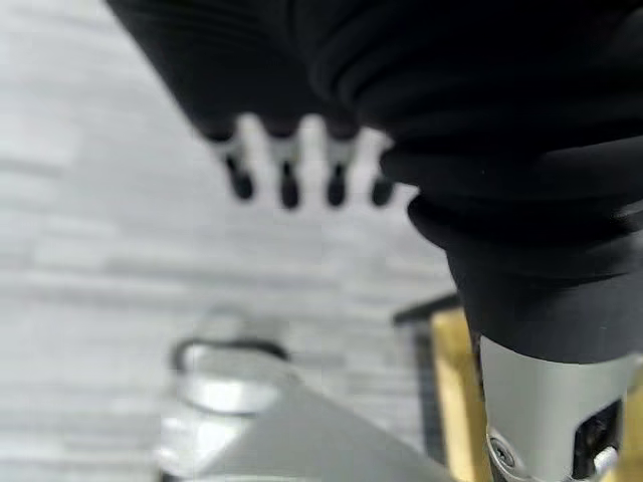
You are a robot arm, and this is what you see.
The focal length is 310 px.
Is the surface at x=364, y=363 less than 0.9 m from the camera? yes
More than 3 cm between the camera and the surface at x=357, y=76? yes
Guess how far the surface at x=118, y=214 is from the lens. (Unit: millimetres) 591 mm
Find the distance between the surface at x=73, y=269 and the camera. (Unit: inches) 21.2 in
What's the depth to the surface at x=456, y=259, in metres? 0.084 m
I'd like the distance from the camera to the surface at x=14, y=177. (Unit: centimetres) 55.9 cm
